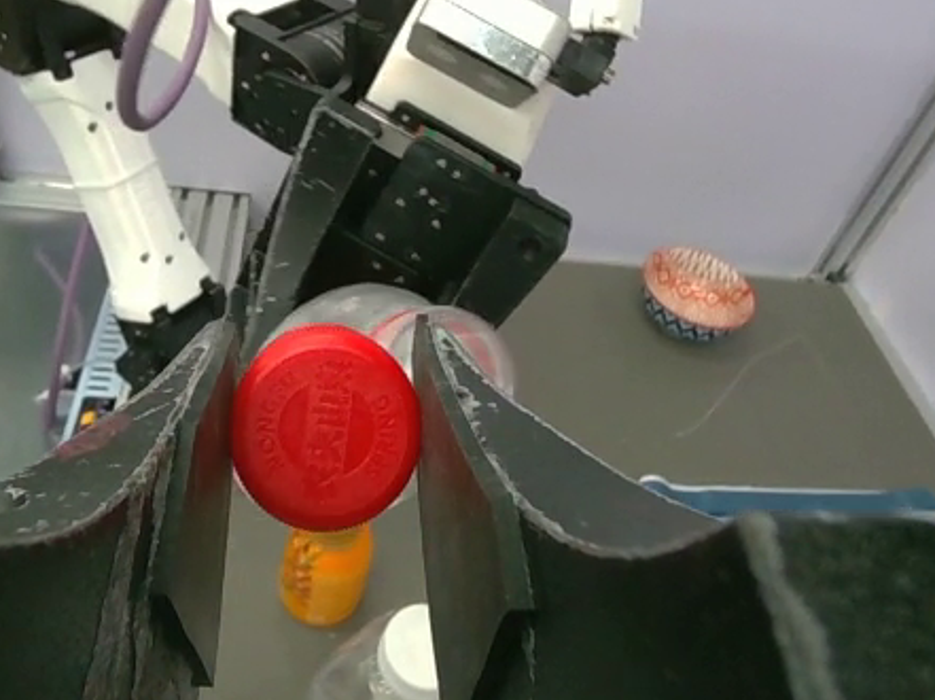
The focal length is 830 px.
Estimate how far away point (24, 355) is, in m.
0.758
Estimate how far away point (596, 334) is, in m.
0.871
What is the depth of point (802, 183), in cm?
95.4
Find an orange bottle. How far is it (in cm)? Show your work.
Pixel: (325, 565)
Edge pixels: (280, 575), (367, 575)
Size in pixels = 367 - 280 = 87 px
Physical size ≈ 6.2 cm
Distance from the camera = focal length * physical size / size in pixels = 830 * 6.2 / 87 = 59.1 cm
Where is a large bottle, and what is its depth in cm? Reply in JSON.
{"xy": [378, 686], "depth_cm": 38.6}
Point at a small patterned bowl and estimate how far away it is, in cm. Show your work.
Pixel: (698, 300)
Edge pixels: (645, 294), (753, 294)
Size in pixels = 753 - 645 = 108 px
Physical size ≈ 11.8 cm
Distance from the camera = focal length * physical size / size in pixels = 830 * 11.8 / 108 = 90.7 cm
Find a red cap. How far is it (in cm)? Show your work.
Pixel: (325, 431)
Edge pixels: (325, 327), (325, 529)
Size in pixels = 529 - 327 = 202 px
Physical size ≈ 3.1 cm
Distance from the camera = focal length * physical size / size in pixels = 830 * 3.1 / 202 = 12.7 cm
